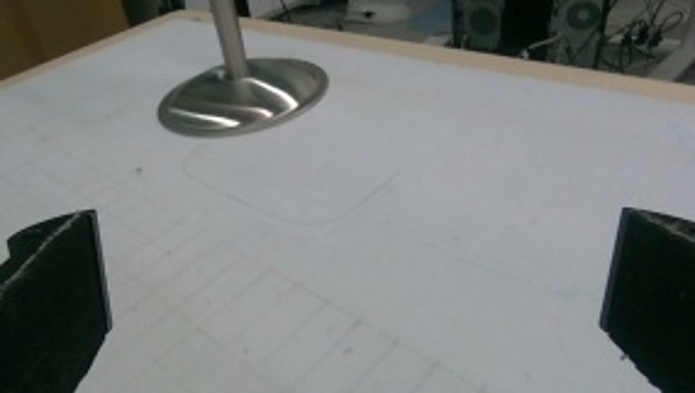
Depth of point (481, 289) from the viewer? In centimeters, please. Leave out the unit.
24.3
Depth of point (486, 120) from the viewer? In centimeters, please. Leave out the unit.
36.8
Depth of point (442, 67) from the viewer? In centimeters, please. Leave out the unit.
45.0
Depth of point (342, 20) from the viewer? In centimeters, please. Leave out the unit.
266.3
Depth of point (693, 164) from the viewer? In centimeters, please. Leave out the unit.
30.4
